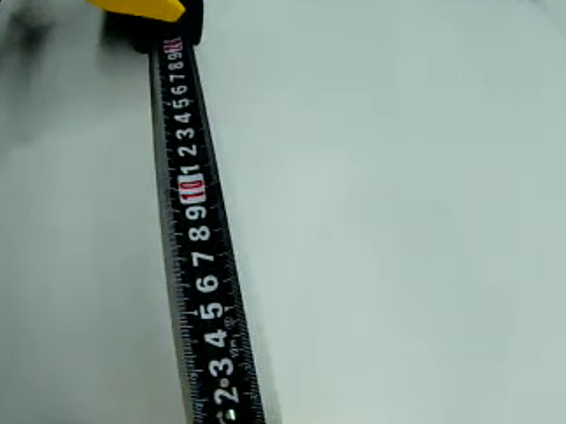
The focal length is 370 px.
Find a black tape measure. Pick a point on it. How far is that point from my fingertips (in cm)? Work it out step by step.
Where the fingertips would meet: at (247, 418), depth: about 12.5 cm
Black tape measure: at (216, 349), depth: about 11.7 cm
Ahead = object depth - fingertip depth = 11.7 - 12.5 = -0.8 cm
Right of the fingertips: about -1.0 cm
Down from the fingertips: about -2.9 cm
Total distance = sqrt(ahead^2 + right^2 + down^2) = sqrt((-0.8)^2 + (-1.0)^2 + (-2.9)^2) = 3.2 cm
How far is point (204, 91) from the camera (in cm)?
18.2
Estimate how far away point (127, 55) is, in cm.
19.5
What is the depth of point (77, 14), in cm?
21.7
